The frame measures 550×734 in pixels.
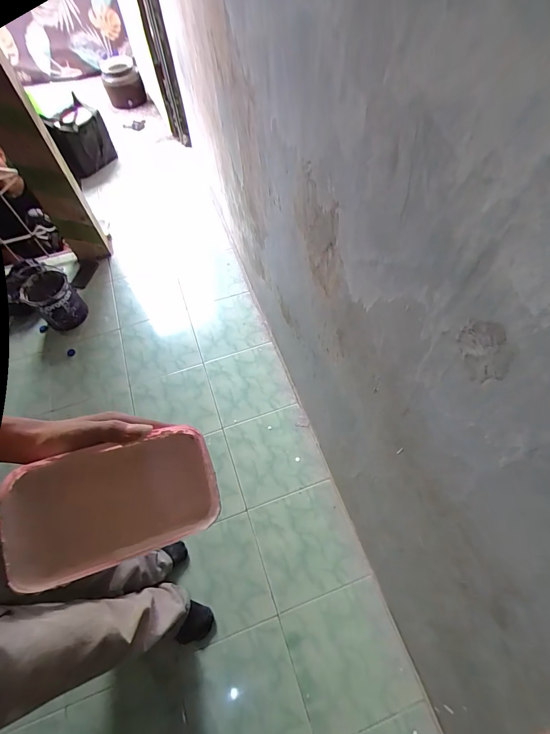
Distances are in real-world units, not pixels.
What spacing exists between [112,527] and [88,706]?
0.976m

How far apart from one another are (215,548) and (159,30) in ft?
7.603

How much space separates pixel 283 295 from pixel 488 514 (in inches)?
34.56

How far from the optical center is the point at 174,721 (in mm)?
920

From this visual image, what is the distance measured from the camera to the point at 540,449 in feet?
1.049

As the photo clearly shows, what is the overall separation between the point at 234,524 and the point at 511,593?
84.9 centimetres

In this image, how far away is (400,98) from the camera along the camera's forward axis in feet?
1.203

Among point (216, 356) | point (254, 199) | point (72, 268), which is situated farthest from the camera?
point (72, 268)

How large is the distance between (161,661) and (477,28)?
1354 millimetres

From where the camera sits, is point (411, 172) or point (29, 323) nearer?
point (411, 172)

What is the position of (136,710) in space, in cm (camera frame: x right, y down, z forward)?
(-36.7, 91.1, 93.7)

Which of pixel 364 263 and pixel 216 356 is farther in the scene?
pixel 216 356

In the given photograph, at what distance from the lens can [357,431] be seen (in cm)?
81.8

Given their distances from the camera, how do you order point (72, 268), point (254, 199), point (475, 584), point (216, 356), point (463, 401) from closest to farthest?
point (463, 401) < point (475, 584) < point (254, 199) < point (216, 356) < point (72, 268)

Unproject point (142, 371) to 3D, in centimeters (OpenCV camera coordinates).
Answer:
(-53.7, 1.9, 142.7)

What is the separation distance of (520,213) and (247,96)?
775mm

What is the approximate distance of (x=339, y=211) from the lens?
54.9 cm

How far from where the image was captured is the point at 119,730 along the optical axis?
0.920 m

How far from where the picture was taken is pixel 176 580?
3.410ft

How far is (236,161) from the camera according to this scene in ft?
3.654

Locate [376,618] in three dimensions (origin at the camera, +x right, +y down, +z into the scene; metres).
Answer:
(0.282, 0.698, 0.980)

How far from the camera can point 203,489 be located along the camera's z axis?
0.437 m

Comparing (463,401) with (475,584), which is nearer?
(463,401)
